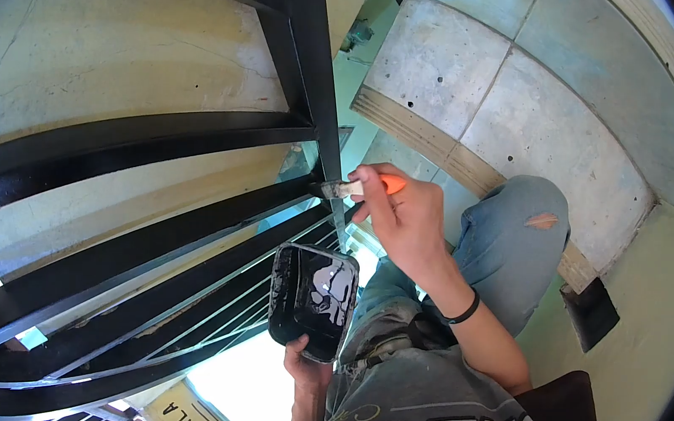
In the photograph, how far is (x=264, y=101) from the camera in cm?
24.3

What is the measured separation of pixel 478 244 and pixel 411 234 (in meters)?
0.132

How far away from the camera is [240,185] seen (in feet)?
1.033

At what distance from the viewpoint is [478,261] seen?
0.971 ft

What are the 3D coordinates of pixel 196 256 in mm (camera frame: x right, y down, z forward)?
(-195, 66, 320)

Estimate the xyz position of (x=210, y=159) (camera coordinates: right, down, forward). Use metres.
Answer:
(-0.126, -0.051, 0.234)

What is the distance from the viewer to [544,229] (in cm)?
21.5

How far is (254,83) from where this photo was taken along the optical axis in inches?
8.37

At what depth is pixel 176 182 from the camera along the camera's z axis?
20.9cm

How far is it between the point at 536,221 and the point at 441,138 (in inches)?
8.65

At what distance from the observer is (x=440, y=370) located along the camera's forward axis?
0.278m

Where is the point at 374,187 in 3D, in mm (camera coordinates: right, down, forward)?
(36, -21, 242)

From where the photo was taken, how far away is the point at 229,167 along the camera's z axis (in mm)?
270

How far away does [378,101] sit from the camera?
0.419 m

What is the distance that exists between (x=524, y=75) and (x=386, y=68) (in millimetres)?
237
